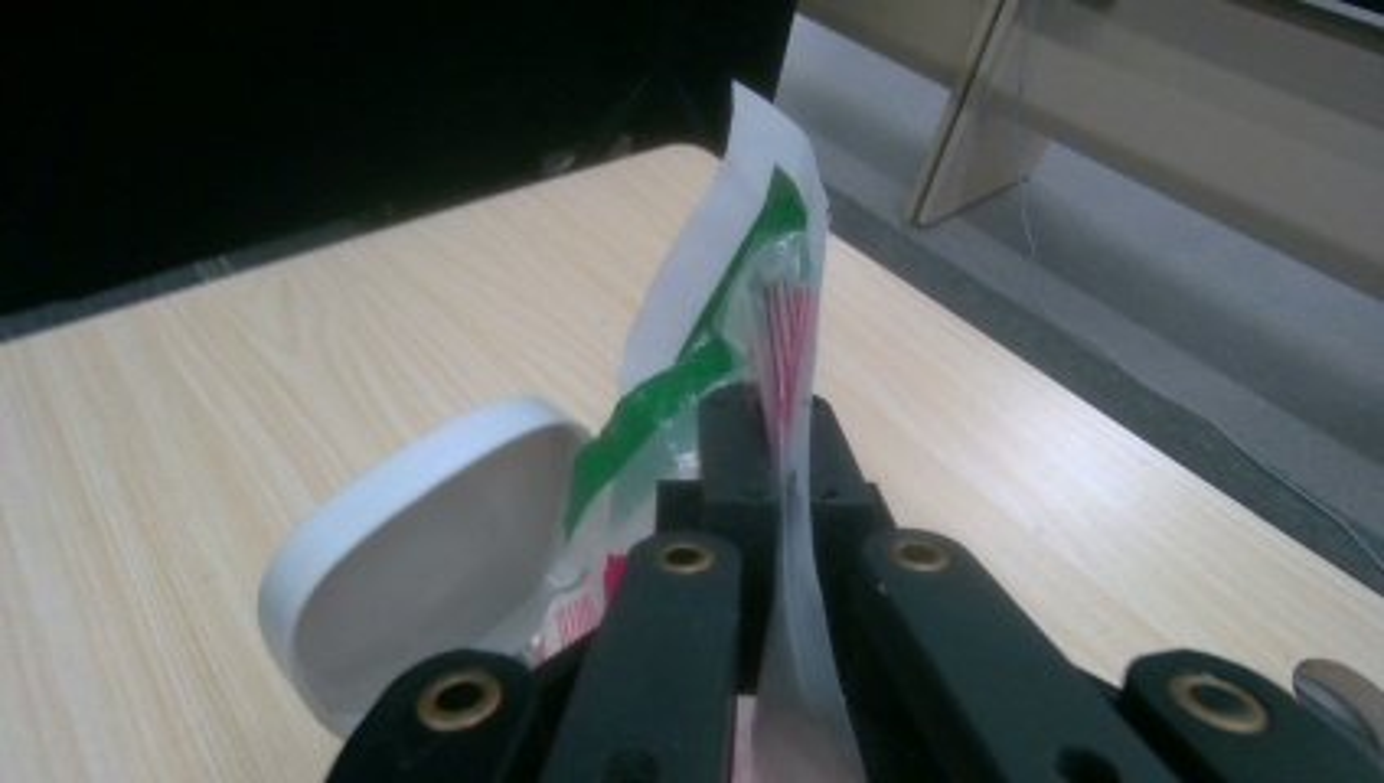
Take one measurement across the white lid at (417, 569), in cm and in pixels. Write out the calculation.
Physical span ≈ 6.7 cm
Opposite edges: (267, 644), (565, 496)
Span in pixels = √((565 − 267)² + (644 − 496)²) = 333 px
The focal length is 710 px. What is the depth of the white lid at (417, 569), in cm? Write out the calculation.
Depth = focal length × physical span ÷ span in pixels = 710 × 6.7 ÷ 333 = 14.3 cm
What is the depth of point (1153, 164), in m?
1.36
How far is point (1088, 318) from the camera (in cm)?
164.0
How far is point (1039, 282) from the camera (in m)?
1.72
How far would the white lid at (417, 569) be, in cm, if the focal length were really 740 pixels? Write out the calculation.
Depth = focal length × physical span ÷ span in pixels = 740 × 6.7 ÷ 333 = 14.9 cm
